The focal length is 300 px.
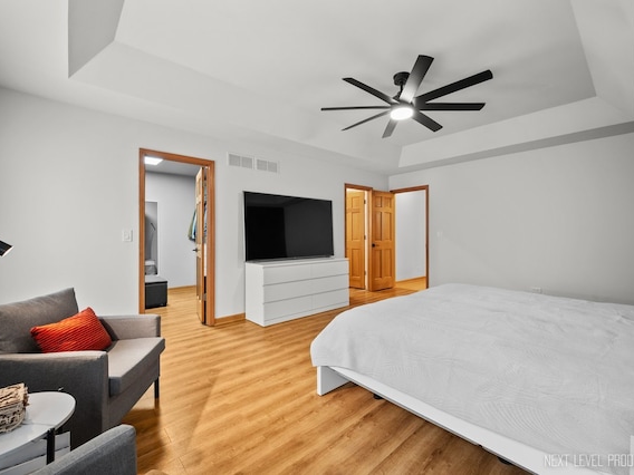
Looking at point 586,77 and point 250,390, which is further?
point 586,77

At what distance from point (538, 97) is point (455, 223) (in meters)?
2.28

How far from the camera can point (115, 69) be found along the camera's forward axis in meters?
2.62

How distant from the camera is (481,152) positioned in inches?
178

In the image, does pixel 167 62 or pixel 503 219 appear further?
pixel 503 219

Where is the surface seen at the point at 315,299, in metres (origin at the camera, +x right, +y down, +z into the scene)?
(-0.02, 0.94, 4.47)

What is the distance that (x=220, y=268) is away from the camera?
3984 millimetres

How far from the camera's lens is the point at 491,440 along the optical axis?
4.57ft

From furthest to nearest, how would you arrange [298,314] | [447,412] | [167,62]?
[298,314], [167,62], [447,412]

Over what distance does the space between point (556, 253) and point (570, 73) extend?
246cm

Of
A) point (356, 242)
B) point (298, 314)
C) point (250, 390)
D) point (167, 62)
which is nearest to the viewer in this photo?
point (250, 390)

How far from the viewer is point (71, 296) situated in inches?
82.4

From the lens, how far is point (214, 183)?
392cm

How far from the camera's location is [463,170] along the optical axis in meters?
5.16

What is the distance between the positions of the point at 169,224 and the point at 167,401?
5216 millimetres

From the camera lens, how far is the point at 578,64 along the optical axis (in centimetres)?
279

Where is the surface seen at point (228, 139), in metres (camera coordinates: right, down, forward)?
(-1.19, -1.31, 3.98)

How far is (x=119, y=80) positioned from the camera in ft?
8.69

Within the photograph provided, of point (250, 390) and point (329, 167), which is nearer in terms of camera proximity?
point (250, 390)

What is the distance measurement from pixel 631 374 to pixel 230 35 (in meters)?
3.24

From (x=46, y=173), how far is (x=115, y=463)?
9.94ft

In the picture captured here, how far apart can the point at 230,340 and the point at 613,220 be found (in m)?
5.04

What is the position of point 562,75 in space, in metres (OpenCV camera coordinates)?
(2.50, -1.66, 3.00)
